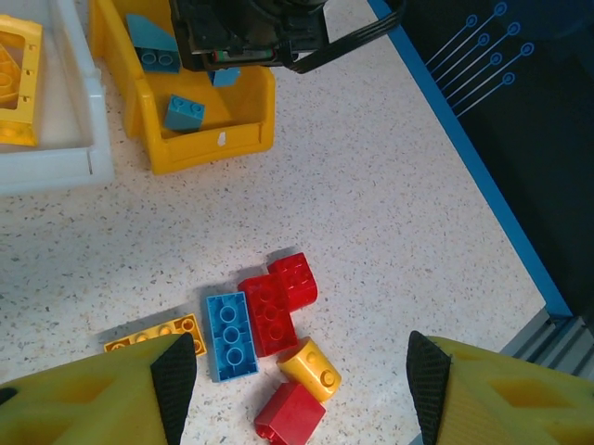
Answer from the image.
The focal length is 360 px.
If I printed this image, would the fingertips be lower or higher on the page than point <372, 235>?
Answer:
Lower
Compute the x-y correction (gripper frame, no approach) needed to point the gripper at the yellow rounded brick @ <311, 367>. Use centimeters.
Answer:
0.8cm right, 16.3cm down
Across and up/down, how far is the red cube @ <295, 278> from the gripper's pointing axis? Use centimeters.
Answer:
0.6cm left, 12.0cm down
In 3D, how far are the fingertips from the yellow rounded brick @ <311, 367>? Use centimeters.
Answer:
21.3cm
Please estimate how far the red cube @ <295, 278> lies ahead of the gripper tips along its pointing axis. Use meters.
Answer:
0.198m
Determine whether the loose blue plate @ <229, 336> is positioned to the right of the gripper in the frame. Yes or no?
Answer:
No
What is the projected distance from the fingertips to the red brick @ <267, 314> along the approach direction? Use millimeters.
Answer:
164mm
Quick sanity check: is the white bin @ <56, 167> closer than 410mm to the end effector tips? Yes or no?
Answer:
Yes
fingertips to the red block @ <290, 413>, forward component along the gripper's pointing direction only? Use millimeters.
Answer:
105mm
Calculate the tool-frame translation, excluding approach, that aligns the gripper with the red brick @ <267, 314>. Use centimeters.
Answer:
2.9cm left, 13.2cm down
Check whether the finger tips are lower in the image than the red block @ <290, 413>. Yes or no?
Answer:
No
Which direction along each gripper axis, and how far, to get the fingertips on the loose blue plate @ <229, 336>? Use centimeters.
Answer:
5.6cm left, 13.4cm down, 14.1cm forward
